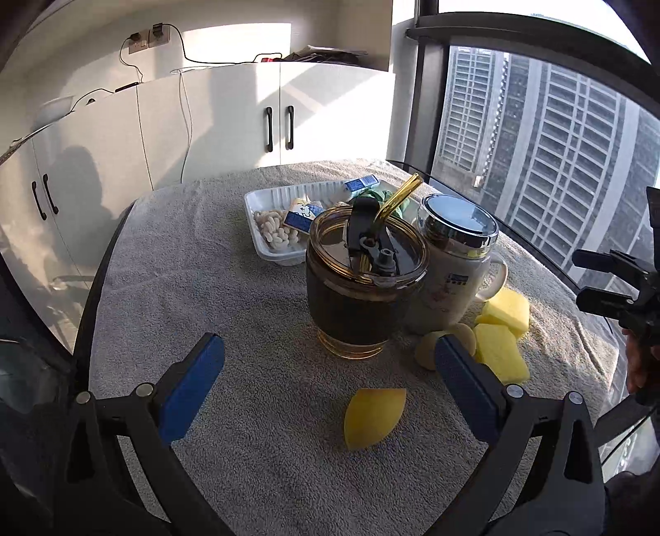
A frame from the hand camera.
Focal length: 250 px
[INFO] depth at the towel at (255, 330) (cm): 23.6
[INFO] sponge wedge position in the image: (372, 417)
